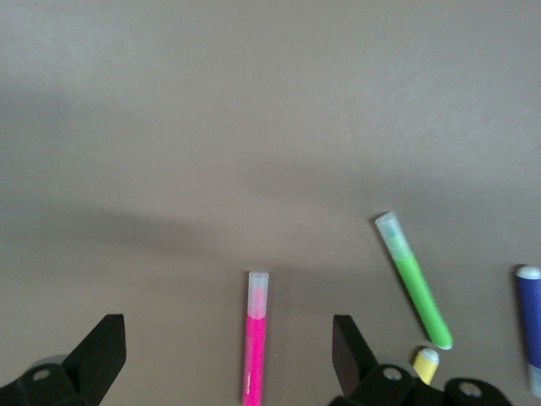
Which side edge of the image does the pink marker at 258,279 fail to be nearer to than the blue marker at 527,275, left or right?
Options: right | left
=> right
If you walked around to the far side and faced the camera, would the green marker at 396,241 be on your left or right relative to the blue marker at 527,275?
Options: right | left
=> right
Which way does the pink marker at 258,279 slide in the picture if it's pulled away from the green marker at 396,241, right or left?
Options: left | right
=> left
